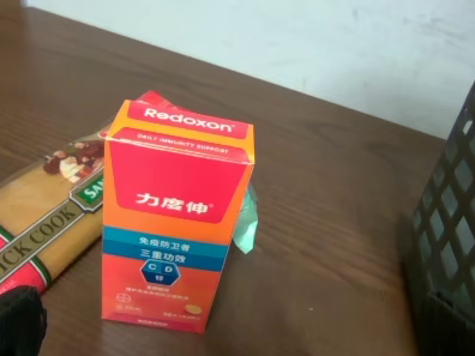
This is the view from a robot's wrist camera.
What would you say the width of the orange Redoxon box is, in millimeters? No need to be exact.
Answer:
65 mm.
